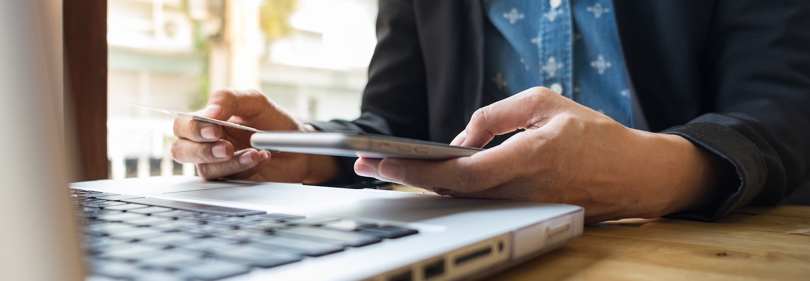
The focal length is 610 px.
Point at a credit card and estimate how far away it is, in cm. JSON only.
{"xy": [195, 118], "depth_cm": 35.7}
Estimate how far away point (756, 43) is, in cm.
39.8
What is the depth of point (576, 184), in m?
0.285
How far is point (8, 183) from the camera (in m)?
0.114
